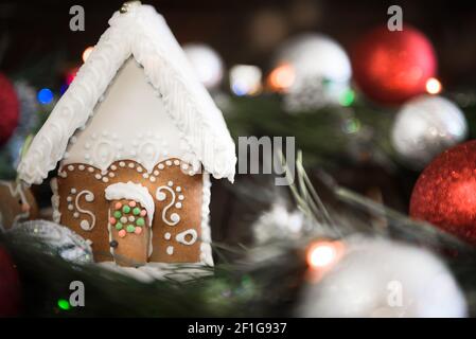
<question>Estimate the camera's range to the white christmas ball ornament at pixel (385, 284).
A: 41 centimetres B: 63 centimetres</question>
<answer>A: 41 centimetres</answer>
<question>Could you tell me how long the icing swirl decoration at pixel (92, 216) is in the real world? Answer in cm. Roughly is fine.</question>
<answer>2 centimetres.</answer>
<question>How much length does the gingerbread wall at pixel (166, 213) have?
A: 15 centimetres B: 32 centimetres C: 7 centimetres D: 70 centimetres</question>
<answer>C: 7 centimetres</answer>
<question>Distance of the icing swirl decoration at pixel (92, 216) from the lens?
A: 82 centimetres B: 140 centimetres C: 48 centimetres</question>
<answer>C: 48 centimetres</answer>
